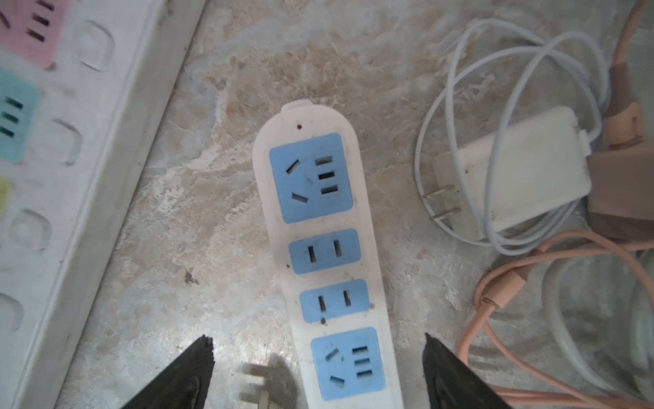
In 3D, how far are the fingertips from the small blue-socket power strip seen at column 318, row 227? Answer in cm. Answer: Approx. 5.1 cm
